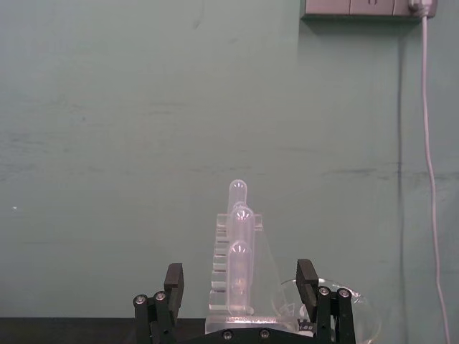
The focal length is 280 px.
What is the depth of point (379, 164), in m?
0.636
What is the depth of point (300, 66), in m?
0.582
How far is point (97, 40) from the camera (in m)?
0.555
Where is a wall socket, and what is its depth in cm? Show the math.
Location: (327, 11)
Endpoints: (301, 10), (409, 10)
Size in the image = 409 - 301 = 108 px
Real size ≈ 20.9 cm
Depth = focal length · real size / size in the image = 280 · 20.9 / 108 = 54.2 cm
